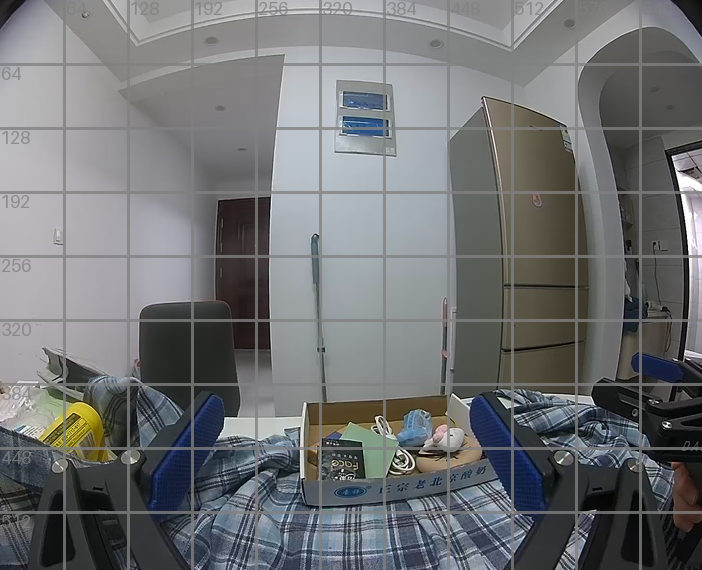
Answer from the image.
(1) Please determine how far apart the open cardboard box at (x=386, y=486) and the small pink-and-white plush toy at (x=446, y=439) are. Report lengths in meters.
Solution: around 0.10 m
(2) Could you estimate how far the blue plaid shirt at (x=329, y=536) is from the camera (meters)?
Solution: around 0.20 m
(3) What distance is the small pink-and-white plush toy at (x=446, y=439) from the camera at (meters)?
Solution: around 0.30 m
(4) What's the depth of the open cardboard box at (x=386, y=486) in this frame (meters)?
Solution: around 0.25 m
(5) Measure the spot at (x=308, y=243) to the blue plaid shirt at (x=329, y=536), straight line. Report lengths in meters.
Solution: around 1.33 m
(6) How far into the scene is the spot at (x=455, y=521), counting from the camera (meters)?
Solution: around 0.20 m
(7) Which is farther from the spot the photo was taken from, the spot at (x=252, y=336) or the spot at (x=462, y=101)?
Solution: the spot at (x=252, y=336)
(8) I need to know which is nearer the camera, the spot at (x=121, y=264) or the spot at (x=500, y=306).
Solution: the spot at (x=500, y=306)
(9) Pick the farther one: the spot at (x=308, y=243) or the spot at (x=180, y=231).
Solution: the spot at (x=180, y=231)
